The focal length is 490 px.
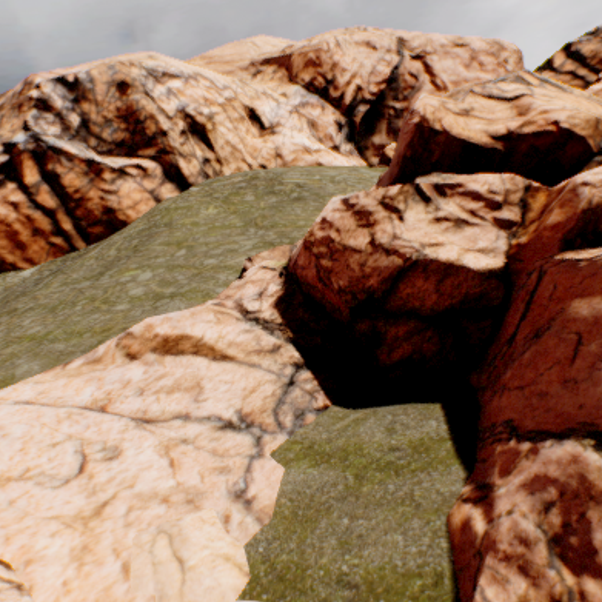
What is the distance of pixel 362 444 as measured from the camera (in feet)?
32.0

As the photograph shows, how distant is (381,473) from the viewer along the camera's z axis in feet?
28.4

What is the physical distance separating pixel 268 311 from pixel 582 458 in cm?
903

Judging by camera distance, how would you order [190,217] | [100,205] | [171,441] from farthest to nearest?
[100,205]
[190,217]
[171,441]

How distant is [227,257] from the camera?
72.6 feet

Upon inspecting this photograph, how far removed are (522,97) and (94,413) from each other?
14.5 metres

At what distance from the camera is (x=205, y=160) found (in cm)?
4045

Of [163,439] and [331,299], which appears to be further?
[331,299]

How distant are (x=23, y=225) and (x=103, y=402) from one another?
95.1 feet

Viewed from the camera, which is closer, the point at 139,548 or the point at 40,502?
the point at 139,548

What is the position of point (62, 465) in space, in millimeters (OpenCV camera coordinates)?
(-4592, 3150, 9101)

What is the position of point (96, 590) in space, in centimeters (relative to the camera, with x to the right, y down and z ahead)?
(-293, 411, 678)

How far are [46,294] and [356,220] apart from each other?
18166mm

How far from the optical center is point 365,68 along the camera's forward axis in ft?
177

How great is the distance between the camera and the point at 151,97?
38.0 m

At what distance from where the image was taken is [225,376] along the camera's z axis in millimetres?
11896

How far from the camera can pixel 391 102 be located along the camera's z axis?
56.6 meters

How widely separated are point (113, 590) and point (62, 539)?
1304mm

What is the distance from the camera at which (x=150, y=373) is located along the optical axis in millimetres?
12098

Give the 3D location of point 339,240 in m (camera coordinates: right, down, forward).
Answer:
(0.93, -1.53, 12.64)

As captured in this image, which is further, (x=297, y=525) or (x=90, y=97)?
(x=90, y=97)

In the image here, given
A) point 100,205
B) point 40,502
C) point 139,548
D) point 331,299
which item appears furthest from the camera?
point 100,205

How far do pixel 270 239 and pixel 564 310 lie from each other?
1735cm
